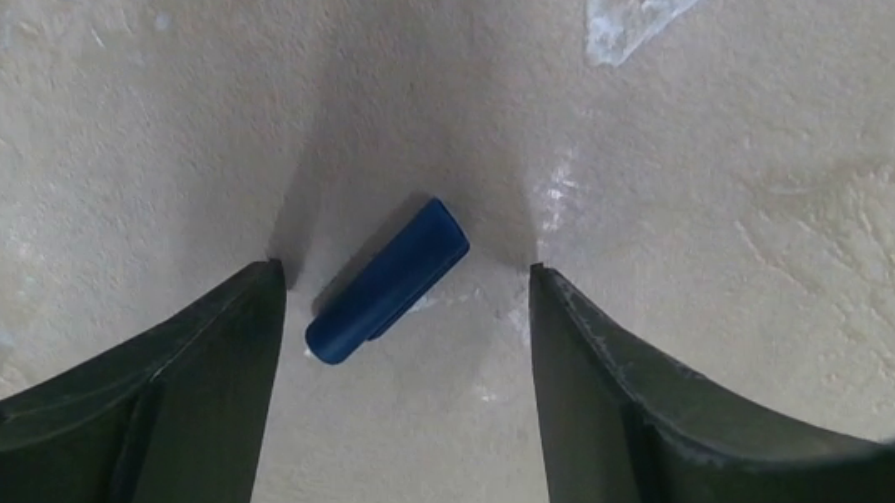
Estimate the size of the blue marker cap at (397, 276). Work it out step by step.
Real size ≈ 4.1 cm
Edge pixels: (317, 357), (454, 221)
Size in the image = √((454 − 317)² + (357 − 221)²) = 193 px
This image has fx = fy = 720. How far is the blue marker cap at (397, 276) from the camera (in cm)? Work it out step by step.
Distance from the camera = focal length × real size / size in the image = 720 × 4.1 / 193 = 15.3 cm
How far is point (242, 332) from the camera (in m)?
0.11
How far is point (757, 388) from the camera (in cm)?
17.6
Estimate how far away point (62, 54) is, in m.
0.13
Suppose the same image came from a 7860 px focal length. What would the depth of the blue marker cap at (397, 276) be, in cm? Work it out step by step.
Distance from the camera = focal length × real size / size in the image = 7860 × 4.1 / 193 = 167.0 cm
